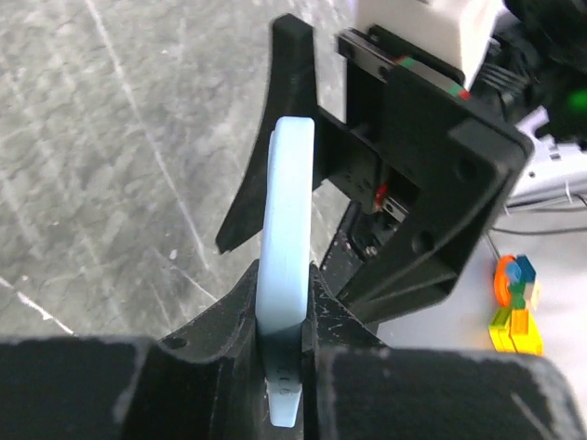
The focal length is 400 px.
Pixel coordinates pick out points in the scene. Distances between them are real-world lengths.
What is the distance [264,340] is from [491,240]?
0.95 metres

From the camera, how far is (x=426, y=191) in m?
0.14

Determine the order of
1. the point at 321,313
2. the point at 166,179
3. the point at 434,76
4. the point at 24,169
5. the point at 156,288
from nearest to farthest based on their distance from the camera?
the point at 321,313, the point at 434,76, the point at 24,169, the point at 156,288, the point at 166,179

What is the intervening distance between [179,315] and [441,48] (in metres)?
0.24

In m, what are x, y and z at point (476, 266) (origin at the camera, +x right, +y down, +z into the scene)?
(0.371, 0.094, 0.799)

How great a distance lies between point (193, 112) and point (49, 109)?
4.49 inches

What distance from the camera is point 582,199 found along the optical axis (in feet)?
2.27

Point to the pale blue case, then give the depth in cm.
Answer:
(289, 212), 10.6 cm

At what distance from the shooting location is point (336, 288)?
1.441ft

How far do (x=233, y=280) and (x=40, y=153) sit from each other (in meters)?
0.17

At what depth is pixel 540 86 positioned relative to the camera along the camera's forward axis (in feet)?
0.62

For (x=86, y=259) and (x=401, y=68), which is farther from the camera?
(x=86, y=259)

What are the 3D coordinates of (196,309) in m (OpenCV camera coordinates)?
(-0.074, 0.068, 0.309)

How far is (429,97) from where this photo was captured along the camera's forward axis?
0.468 feet

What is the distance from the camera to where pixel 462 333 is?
26.68 inches

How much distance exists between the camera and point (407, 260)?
153 millimetres

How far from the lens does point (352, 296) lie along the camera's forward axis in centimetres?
16.6

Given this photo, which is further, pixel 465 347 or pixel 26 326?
pixel 465 347
